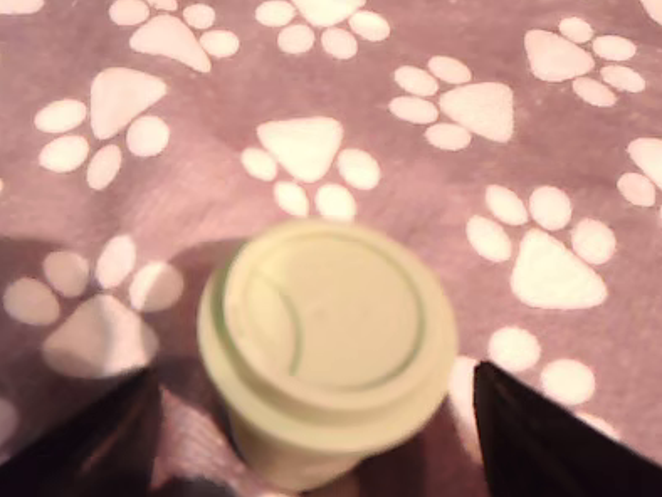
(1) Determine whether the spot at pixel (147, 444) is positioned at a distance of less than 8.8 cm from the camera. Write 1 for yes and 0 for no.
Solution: 0
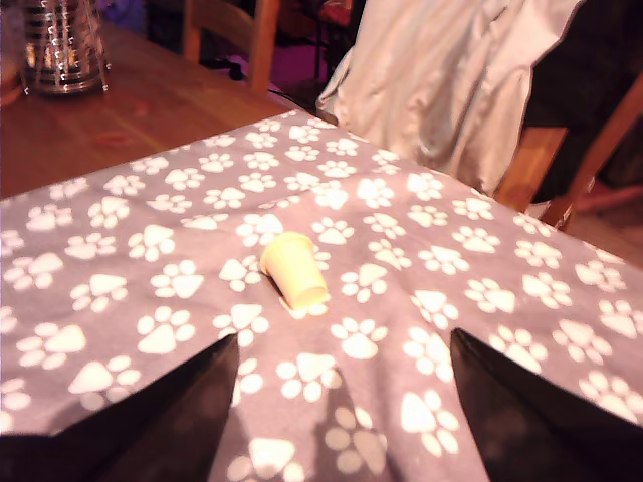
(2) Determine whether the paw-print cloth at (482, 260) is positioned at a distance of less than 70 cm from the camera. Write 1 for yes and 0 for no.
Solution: 1
